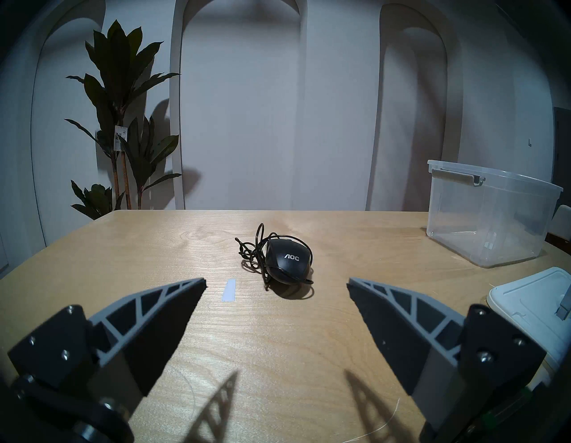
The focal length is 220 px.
Give me the depth of the spot at (212, 67). Report lengths in cm. Digits only.
130

Determine the distance from the spot at (212, 67) to the spot at (252, 52). Report lengths in cm. Digits only.
28

Report the depth value at the spot at (311, 97). Report lengths in cm. Digits only.
127

